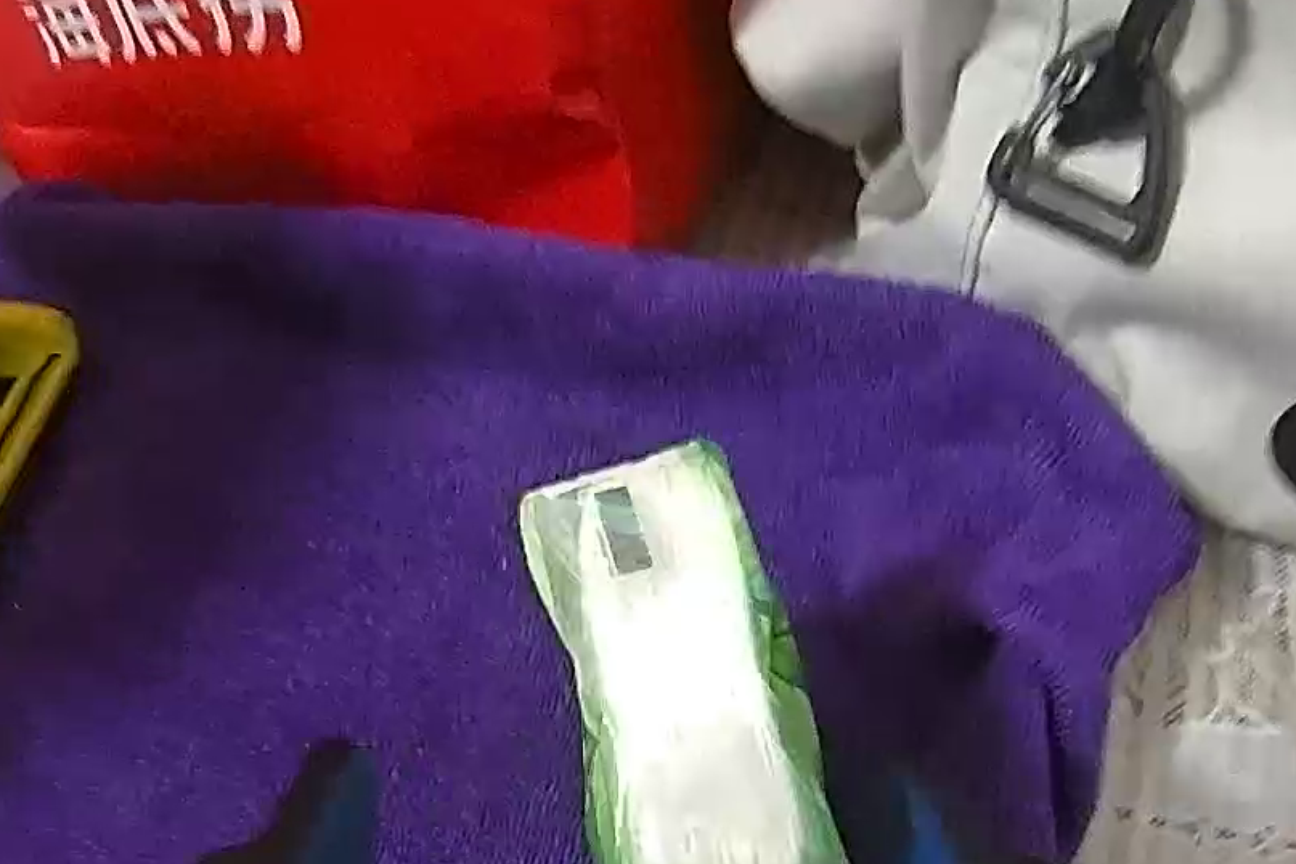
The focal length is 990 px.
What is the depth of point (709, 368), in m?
0.197
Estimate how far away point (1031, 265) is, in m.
0.162
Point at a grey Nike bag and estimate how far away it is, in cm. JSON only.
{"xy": [1253, 18], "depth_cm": 11.7}
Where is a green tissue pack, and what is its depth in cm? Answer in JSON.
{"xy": [718, 853], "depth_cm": 9.2}
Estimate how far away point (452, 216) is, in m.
0.216
